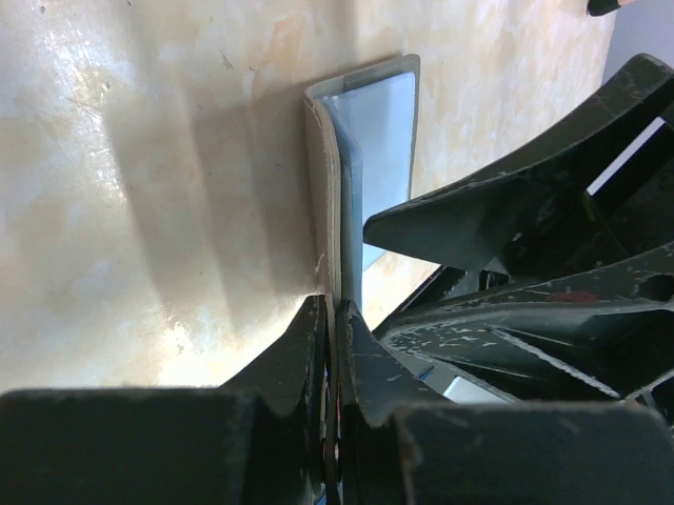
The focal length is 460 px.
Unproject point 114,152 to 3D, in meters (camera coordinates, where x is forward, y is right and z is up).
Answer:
(0.133, -0.066, 0.030)

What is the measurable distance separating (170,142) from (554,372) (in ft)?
0.51

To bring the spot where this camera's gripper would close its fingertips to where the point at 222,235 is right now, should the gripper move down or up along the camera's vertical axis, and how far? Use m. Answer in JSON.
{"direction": "up", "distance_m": 0.026}

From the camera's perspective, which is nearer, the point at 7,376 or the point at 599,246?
the point at 7,376

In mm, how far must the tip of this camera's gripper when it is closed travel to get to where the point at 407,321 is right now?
25

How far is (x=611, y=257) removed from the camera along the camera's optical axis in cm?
16.7

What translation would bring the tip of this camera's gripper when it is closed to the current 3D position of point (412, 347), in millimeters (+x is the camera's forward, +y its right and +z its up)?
(3, 27, -12)

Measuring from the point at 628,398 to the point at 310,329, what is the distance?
0.11m

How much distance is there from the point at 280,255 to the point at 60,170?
0.10 m

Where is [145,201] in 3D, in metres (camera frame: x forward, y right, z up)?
(0.145, -0.062, 0.016)

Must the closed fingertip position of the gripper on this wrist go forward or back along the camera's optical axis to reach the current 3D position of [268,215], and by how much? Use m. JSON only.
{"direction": "forward", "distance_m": 0.041}

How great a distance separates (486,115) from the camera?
1.095 feet

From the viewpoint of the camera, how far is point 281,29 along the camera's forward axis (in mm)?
167

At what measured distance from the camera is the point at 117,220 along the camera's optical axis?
140mm

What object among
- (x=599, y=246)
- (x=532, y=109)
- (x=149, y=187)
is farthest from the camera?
(x=532, y=109)

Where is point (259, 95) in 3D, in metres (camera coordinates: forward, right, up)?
(0.169, -0.029, 0.059)

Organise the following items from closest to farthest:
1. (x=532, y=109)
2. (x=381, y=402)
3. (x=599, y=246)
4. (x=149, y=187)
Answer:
(x=381, y=402)
(x=149, y=187)
(x=599, y=246)
(x=532, y=109)

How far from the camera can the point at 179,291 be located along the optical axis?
167 mm

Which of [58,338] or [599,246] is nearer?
[58,338]

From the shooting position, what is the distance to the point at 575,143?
16.3 cm

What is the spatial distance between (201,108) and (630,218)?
157mm

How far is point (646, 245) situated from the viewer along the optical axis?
0.520ft

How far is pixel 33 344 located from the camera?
0.13 m

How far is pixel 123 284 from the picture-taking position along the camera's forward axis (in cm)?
14.8

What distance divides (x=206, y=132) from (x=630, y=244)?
155 millimetres

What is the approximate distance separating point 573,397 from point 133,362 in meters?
0.16

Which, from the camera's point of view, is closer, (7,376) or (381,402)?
(381,402)
